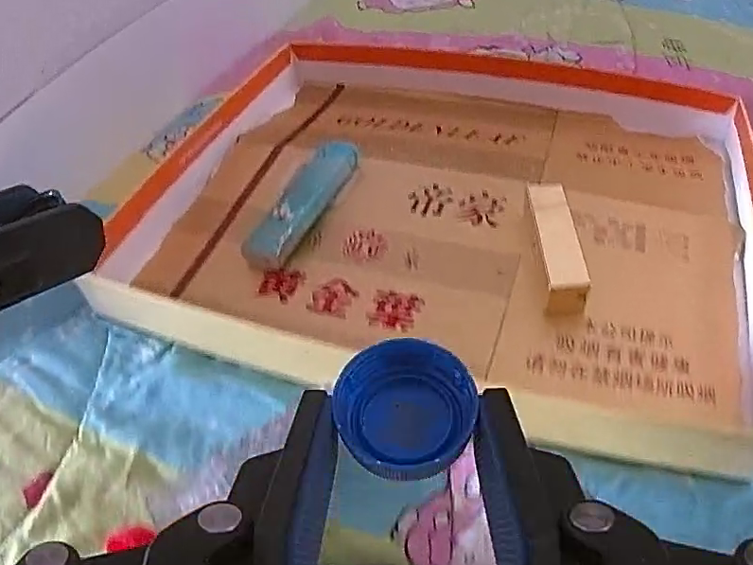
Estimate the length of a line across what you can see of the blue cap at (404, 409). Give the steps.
Real size ≈ 3.0 cm
Edge pixels: (404, 339), (404, 479)
Size in pixels = 479 − 339 = 140 px
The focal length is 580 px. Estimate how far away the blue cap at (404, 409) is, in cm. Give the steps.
Depth = focal length × real size ÷ size in pixels = 580 × 3.0 ÷ 140 = 12.4 cm
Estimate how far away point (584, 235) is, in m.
0.263
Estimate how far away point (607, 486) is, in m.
0.177
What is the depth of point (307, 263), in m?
0.267
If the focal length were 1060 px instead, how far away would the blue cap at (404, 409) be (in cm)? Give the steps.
Depth = focal length × real size ÷ size in pixels = 1060 × 3.0 ÷ 140 = 22.7 cm
